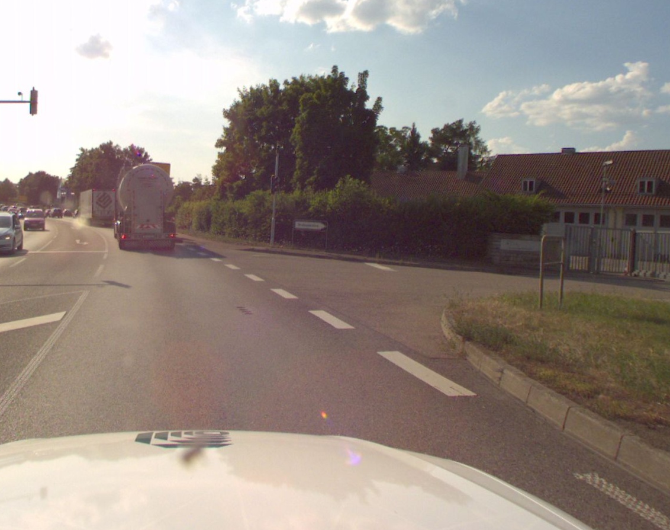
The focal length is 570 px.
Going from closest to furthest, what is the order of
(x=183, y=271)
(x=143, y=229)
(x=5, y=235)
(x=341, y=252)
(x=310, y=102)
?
(x=183, y=271)
(x=5, y=235)
(x=143, y=229)
(x=341, y=252)
(x=310, y=102)

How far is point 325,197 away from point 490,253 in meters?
7.29

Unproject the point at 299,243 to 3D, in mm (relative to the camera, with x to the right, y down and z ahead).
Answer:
(-1873, -988, 28060)

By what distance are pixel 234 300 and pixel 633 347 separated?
19.0ft

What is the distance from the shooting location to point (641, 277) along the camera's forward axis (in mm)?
27808

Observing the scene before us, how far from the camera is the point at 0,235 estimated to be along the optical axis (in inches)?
788

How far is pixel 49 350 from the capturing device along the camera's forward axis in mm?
6058

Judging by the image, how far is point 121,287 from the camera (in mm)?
11565

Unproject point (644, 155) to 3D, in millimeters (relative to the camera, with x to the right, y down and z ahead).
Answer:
(24420, -9297, 56061)

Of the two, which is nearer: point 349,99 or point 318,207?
point 318,207

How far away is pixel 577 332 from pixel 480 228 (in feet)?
63.2

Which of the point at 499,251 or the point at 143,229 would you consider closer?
the point at 143,229

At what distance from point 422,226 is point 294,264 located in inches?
339

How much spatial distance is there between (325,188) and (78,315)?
1010 inches

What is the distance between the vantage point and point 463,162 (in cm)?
6496

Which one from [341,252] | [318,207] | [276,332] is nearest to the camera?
[276,332]

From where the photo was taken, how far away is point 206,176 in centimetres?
4874

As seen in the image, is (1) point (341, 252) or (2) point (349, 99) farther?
(2) point (349, 99)

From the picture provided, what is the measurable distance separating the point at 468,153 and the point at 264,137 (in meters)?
33.6

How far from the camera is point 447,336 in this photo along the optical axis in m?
7.11

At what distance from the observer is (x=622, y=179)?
54019 millimetres

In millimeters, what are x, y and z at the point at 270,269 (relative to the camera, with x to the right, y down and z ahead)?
(-1971, 136, 17006)

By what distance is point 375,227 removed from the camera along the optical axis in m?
27.0
